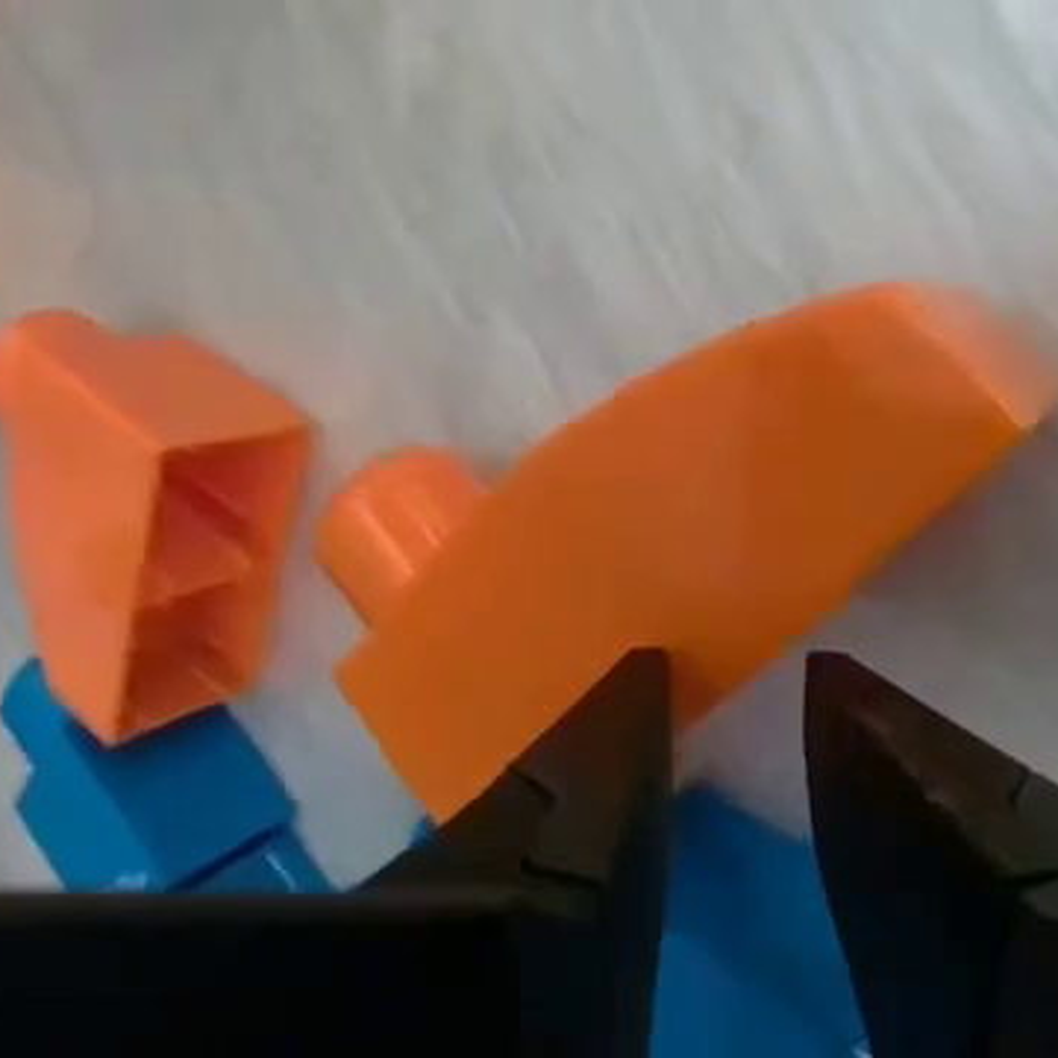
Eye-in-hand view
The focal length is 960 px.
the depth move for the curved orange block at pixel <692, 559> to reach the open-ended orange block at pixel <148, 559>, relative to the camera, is farther
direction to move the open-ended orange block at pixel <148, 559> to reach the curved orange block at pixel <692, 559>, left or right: right
